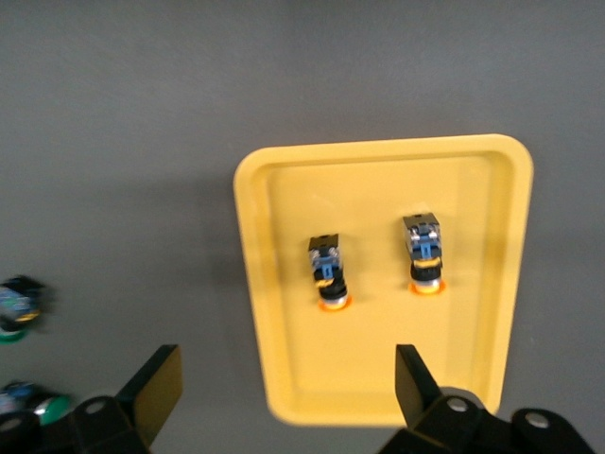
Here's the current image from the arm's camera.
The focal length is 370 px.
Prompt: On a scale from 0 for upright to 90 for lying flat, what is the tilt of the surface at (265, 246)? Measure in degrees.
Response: 24°

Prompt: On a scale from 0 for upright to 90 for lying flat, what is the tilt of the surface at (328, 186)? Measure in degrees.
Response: 89°

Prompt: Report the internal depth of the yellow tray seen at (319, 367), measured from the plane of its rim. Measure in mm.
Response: 27 mm

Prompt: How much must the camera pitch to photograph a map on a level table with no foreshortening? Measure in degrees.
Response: 21°

